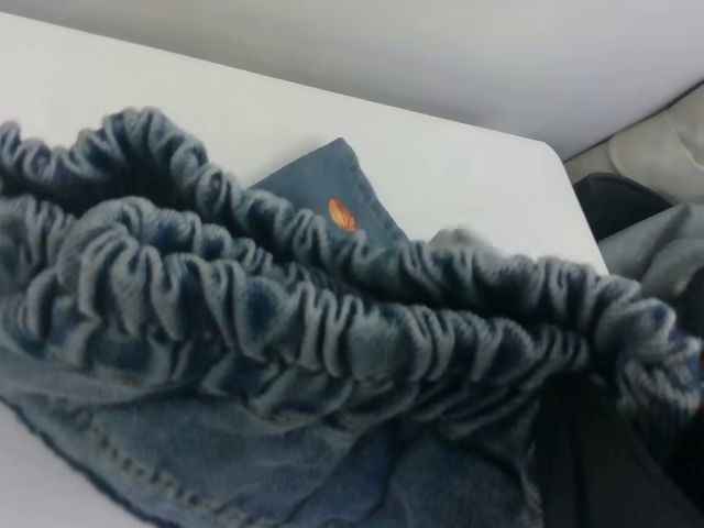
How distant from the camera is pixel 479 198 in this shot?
515 millimetres

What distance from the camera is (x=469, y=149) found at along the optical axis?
53.3 cm

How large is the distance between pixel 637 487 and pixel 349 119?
39.5cm

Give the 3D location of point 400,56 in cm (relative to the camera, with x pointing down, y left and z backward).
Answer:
(-17.0, -3.2, -53.2)

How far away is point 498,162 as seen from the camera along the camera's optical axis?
552 mm

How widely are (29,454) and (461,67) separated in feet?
1.482

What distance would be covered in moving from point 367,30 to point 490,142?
13.6 centimetres

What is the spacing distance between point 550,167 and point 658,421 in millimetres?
523

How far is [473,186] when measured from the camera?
51.6 cm

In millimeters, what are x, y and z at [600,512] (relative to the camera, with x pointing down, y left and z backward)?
(29, -29, -83)

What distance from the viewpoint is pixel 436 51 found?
0.545m

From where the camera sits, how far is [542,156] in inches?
23.62

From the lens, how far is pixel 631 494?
0.087 metres

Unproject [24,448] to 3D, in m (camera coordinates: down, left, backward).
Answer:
(0.064, 0.122, -0.248)

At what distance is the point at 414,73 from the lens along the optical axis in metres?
0.555

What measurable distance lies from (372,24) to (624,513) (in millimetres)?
467

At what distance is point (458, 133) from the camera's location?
532 mm
